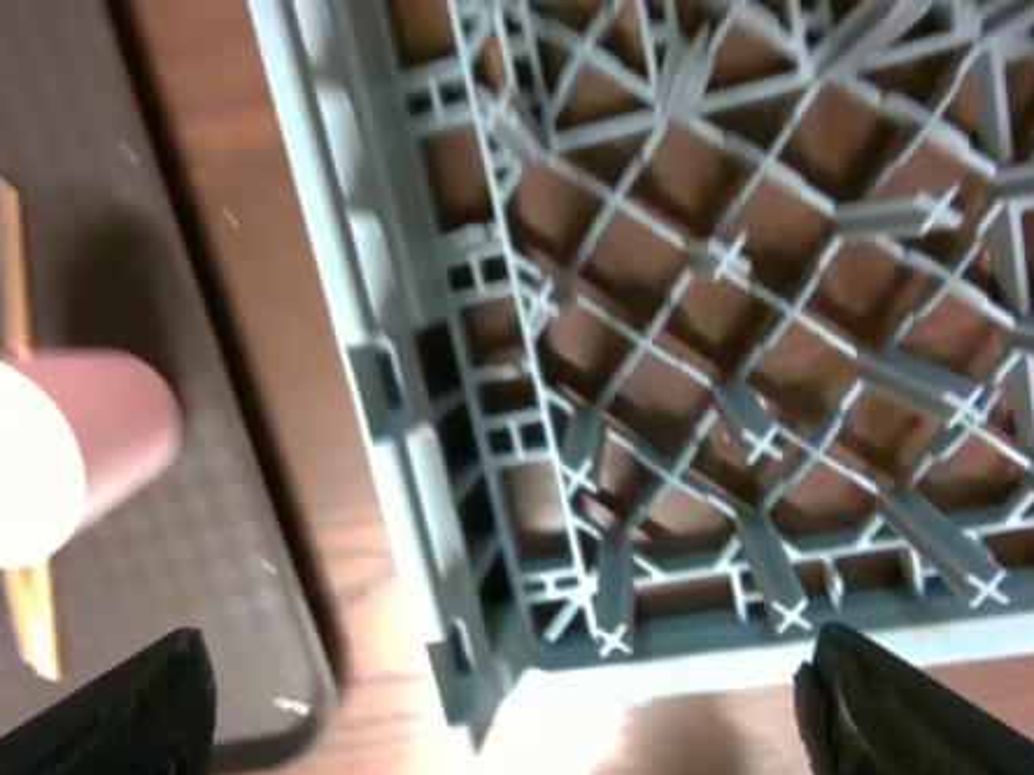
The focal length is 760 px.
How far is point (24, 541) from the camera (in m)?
0.269
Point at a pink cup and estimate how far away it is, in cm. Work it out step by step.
Position in the image: (24, 441)
Edges: (26, 360), (30, 564)
Size in pixels = sqrt((30 - 26)^2 + (564 - 360)^2) = 204 px
Real size: about 7.4 cm
Distance from the camera = focal length * real size / size in pixels = 760 * 7.4 / 204 = 27.6 cm
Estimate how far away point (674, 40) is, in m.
0.262
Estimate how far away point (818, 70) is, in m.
0.250
